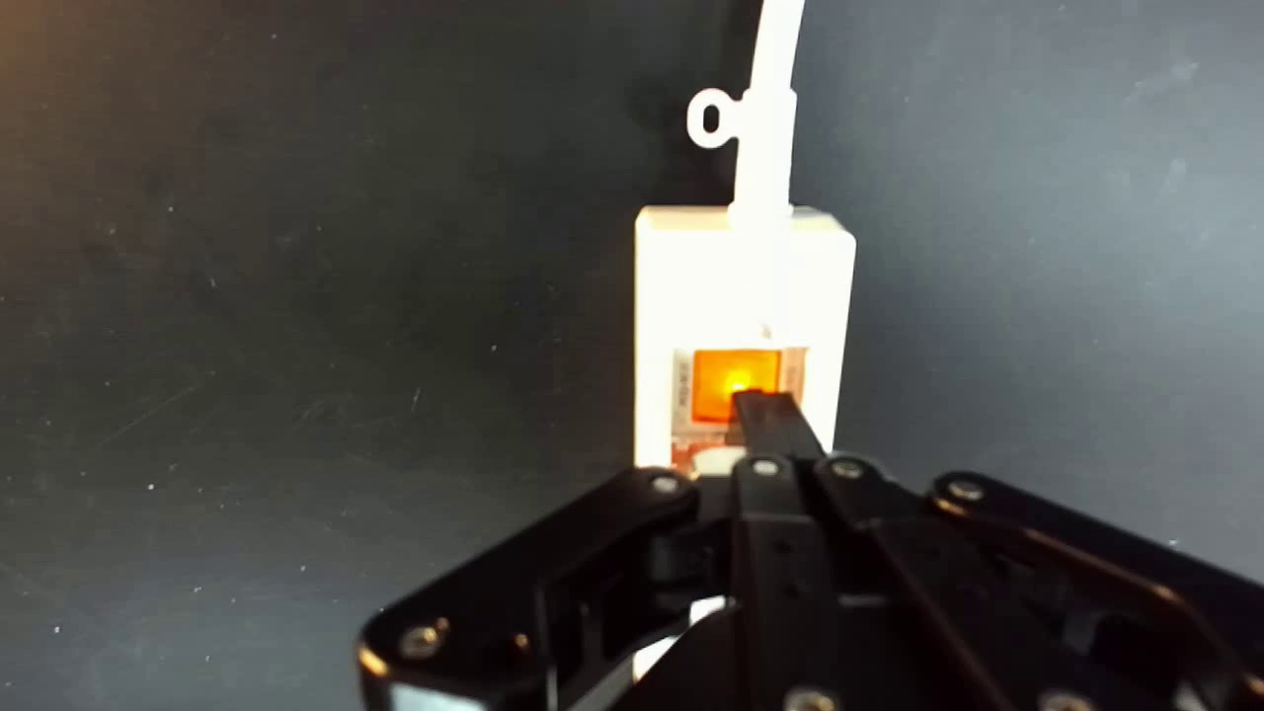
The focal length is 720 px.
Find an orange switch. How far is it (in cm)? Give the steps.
Pixel: (731, 371)
Endpoints: (693, 384), (777, 387)
Size in the image = √((777 - 693)² + (387 - 384)²) = 84 px
Real size ≈ 2.1 cm
Depth = focal length · real size / size in the image = 720 · 2.1 / 84 = 18.0 cm
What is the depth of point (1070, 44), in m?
0.18
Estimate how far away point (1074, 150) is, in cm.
19.3
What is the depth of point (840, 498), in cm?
11.9
